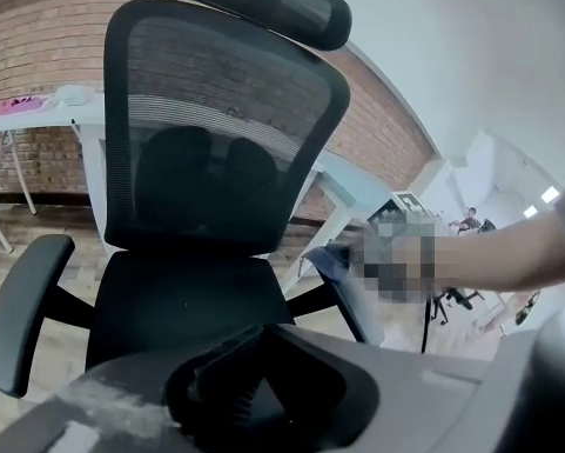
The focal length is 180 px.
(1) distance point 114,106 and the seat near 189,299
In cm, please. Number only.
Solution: 43.2
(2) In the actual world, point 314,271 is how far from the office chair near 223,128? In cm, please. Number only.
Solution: 125.0
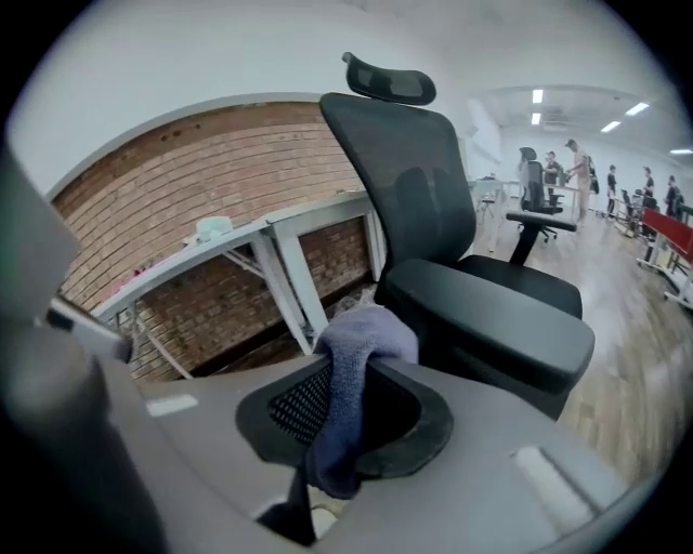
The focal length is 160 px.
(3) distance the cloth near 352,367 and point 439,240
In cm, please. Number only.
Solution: 45.6
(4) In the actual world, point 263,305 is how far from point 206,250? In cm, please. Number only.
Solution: 75.5
